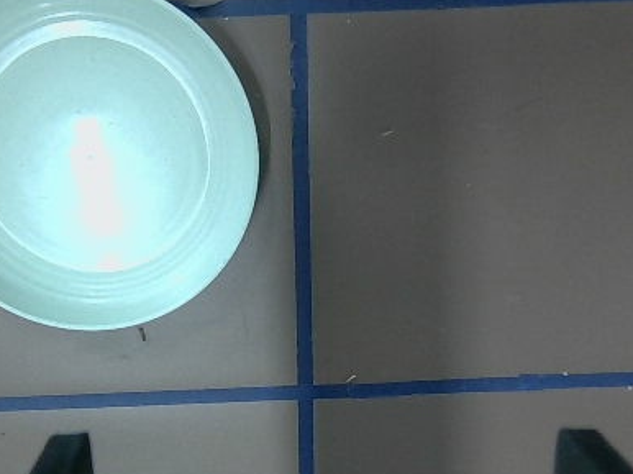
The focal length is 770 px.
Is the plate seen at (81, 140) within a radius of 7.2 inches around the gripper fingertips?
no
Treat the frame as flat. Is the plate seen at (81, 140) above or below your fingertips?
above
